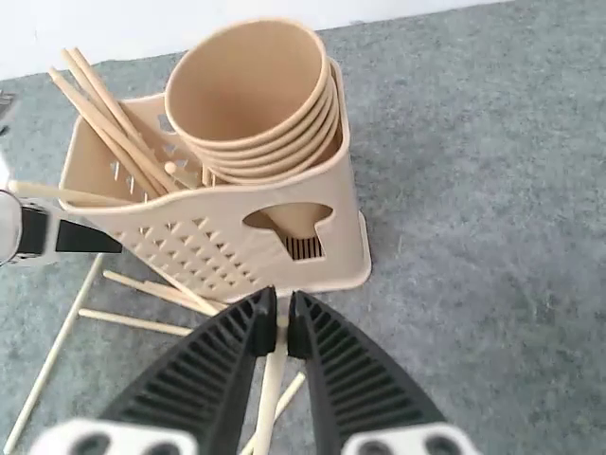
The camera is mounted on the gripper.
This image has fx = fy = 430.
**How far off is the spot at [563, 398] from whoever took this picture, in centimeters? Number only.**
26.4

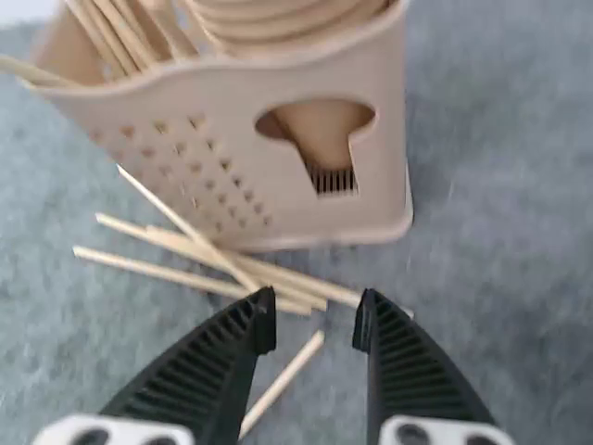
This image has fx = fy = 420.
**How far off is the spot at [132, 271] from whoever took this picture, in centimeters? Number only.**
29.8

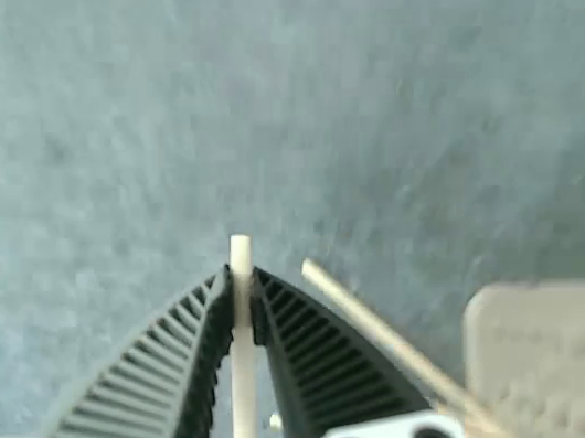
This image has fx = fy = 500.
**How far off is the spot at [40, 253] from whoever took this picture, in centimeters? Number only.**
27.3

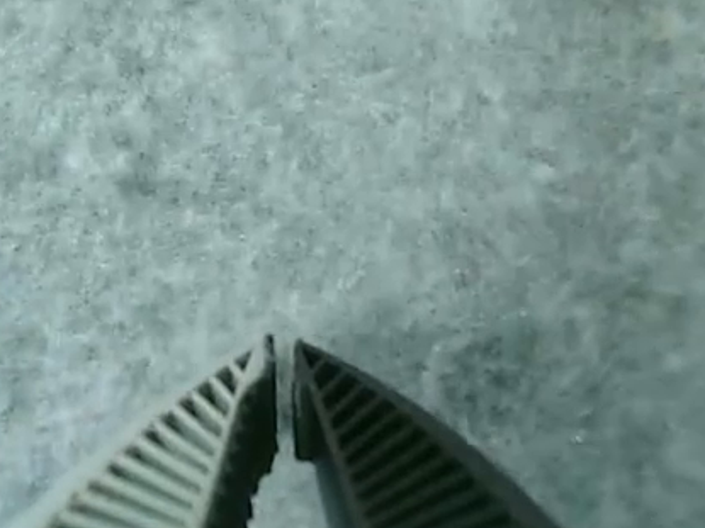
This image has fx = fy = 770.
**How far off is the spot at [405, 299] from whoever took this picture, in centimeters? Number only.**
15.6

